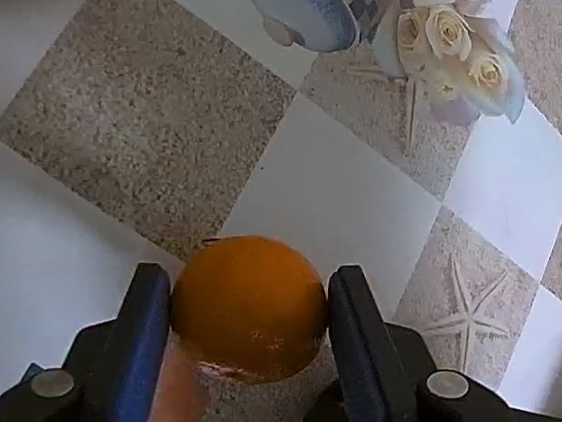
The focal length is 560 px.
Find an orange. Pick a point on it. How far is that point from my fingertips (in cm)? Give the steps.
Where the fingertips would meet: at (241, 277), depth ~ 13.1 cm
Orange: at (249, 306), depth ~ 11.4 cm
Ahead = object depth - fingertip depth = 11.4 - 13.1 = -1.7 cm
Right of the fingertips ~ 0.2 cm
Down from the fingertips ~ 0.2 cm
Total distance = sqrt(ahead**2 + right**2 + down**2) = sqrt((-1.7)**2 + 0.2**2 + 0.2**2) = 1.7 cm
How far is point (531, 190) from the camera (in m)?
0.20
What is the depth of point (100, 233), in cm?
14.1
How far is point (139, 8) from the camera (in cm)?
15.4
